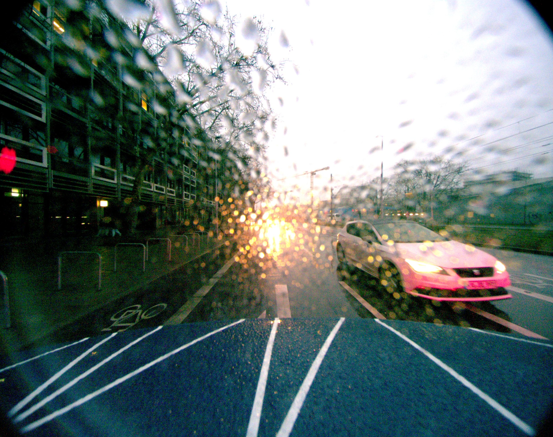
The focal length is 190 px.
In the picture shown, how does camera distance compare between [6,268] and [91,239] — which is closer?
[6,268]

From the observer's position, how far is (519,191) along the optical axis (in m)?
32.7

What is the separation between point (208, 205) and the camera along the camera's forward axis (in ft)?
132

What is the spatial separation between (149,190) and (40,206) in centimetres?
743

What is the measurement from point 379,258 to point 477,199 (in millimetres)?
53157

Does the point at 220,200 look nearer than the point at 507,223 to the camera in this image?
No

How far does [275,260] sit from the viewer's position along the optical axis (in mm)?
7725

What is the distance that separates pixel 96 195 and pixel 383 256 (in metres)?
18.3

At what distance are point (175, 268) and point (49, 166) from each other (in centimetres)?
1132

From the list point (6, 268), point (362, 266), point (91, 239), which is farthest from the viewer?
point (91, 239)

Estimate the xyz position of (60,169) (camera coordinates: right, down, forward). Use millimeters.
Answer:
(-14093, -3345, 12618)

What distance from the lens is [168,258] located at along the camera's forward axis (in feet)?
27.9

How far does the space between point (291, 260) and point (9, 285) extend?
789 centimetres

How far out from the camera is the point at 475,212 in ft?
133

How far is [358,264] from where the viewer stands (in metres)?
4.95

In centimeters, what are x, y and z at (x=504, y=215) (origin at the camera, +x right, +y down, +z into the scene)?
(4095, -97, 3507)

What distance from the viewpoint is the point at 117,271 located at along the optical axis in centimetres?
629

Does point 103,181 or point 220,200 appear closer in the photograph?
point 103,181

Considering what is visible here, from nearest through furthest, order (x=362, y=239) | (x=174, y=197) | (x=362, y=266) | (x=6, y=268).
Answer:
1. (x=362, y=266)
2. (x=362, y=239)
3. (x=6, y=268)
4. (x=174, y=197)

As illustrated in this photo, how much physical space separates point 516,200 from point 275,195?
50.4 metres

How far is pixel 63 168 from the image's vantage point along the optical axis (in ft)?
42.1

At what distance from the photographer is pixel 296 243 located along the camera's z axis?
40.6 feet

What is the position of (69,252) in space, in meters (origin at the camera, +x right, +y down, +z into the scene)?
(-10.03, 1.52, 9.35)
